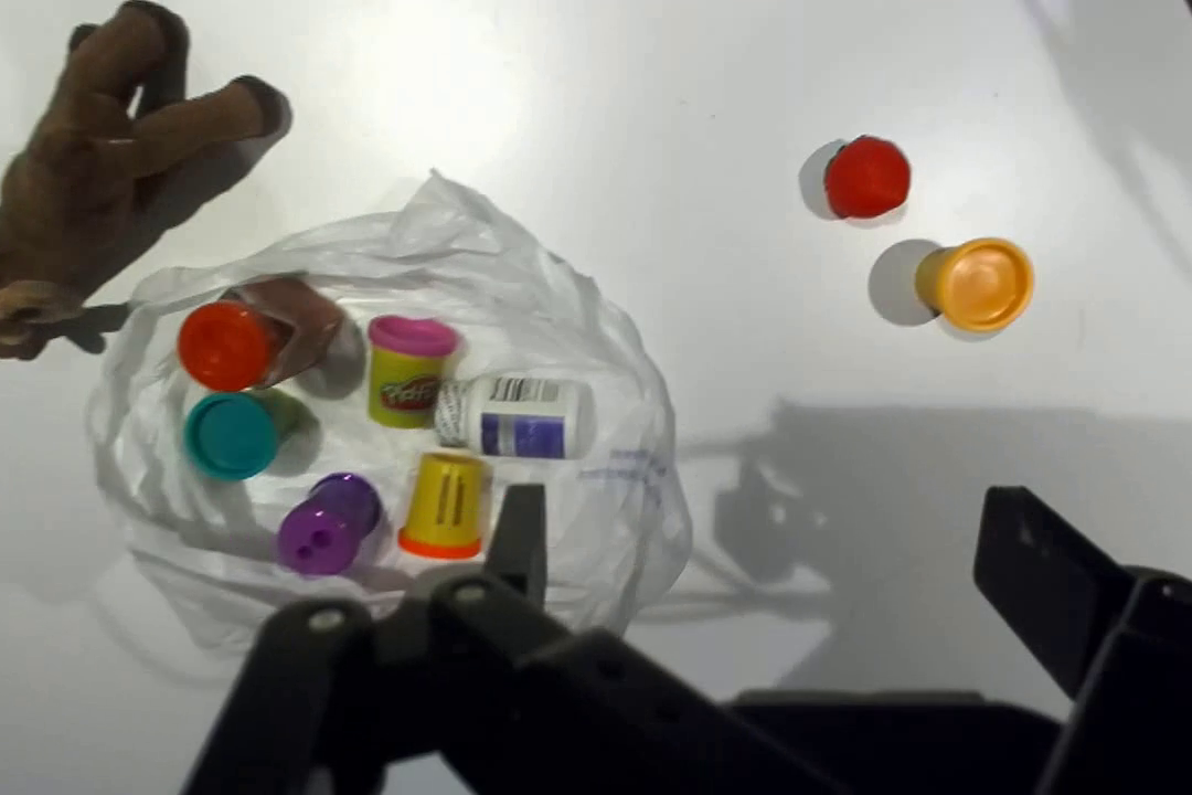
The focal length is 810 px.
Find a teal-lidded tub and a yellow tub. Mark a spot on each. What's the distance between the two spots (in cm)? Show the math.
Teal-lidded tub: at (230, 437), depth ≈ 45.9 cm
Yellow tub: at (445, 504), depth ≈ 47.7 cm
Difference across the image ≈ 12.5 cm
Depth difference = 47.7 − 45.9 = 1.8 cm
Straight-line distance = √(difference across the image² + depth difference²) = √(12.5² + 1.8²) = 12.6 cm
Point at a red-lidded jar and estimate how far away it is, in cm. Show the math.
Pixel: (223, 345)
Edge pixels: (237, 287), (283, 380)
Span in pixels = √((283 − 237)² + (380 − 287)²) = 104 px
Physical span ≈ 5.2 cm
Distance = focal length × physical span / span in pixels = 810 × 5.2 / 104 = 40.5 cm
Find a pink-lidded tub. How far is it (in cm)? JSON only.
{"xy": [411, 381], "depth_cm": 46.3}
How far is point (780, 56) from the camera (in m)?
0.463
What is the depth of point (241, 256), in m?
0.490
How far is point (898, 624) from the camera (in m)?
0.540
